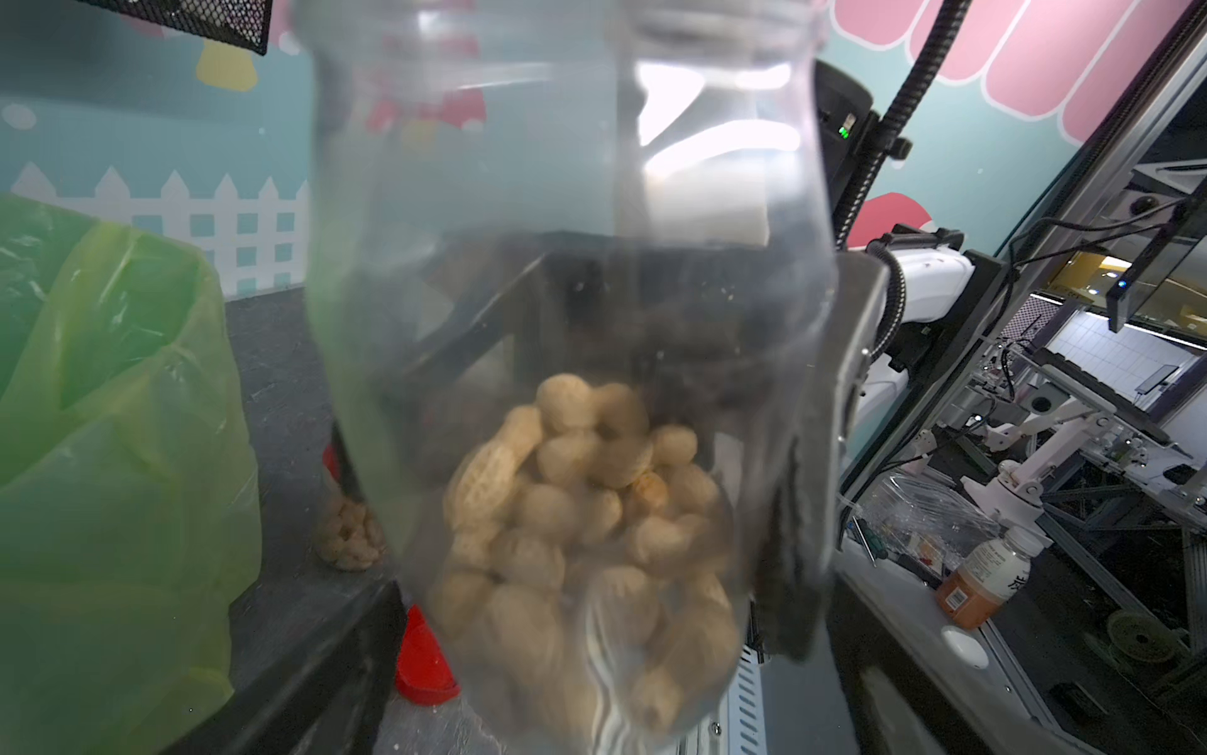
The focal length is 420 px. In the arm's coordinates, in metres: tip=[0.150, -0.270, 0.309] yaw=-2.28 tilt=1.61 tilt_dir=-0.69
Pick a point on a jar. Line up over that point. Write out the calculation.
Jar: pixel (574, 328)
Where the gripper would land: (609, 604)
Offset right in the image ≈ -0.027 m
Offset up in the image ≈ 0.006 m
Image right, in the arm's axes = (cos(yaw), sin(yaw)) = (cos(-2.28), sin(-2.28)) = (-0.651, -0.759)
Image up, in the arm's axes = (-sin(yaw), cos(yaw)) = (0.759, -0.651)
Move = offset right * image right + offset up * image up = -0.027 * (-0.651, -0.759) + 0.006 * (0.759, -0.651) = (0.022, 0.017) m
Target = tip + move = (0.150, -0.270) + (0.022, 0.017) = (0.172, -0.253) m
Length of the move = sqrt(0.022^2 + 0.017^2) = 0.028 m
Lined up before the move (within 0.02 m)? 0.028 >= 0.02, so no
